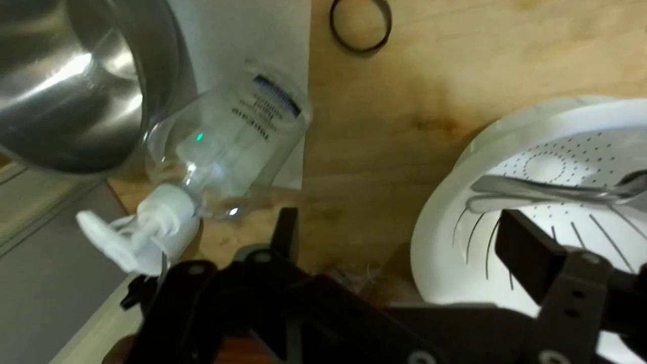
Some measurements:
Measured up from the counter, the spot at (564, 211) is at 2.3cm.
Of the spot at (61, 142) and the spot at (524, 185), the spot at (524, 185) is lower.
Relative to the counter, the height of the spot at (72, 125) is 8.1cm.
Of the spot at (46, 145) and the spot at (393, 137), the spot at (46, 145) is higher.
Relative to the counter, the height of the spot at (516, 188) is 4.7cm.
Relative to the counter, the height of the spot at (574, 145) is 1.9cm.
